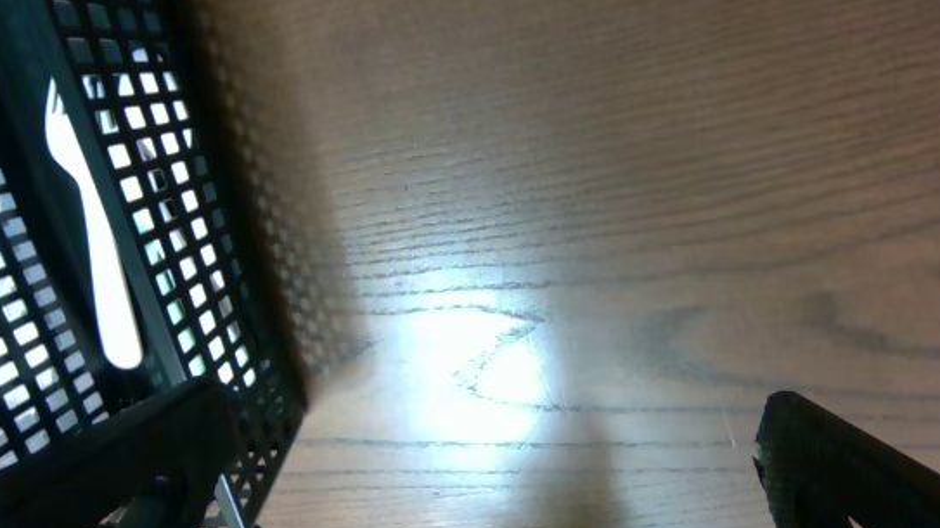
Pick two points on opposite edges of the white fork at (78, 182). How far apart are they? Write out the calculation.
Physical size ≈ 15.1 cm
Edge pixels: (51, 78), (128, 368)
Size in the image = √((128 - 51)² + (368 - 78)²) = 300 px
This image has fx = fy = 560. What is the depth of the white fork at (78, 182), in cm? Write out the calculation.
Depth = focal length × physical size / size in the image = 560 × 15.1 / 300 = 28.2 cm
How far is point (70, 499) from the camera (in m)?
0.064
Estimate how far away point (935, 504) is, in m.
0.060
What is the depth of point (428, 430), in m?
0.300
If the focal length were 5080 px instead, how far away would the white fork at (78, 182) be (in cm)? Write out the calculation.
Depth = focal length × physical size / size in the image = 5080 × 15.1 / 300 = 255.7 cm
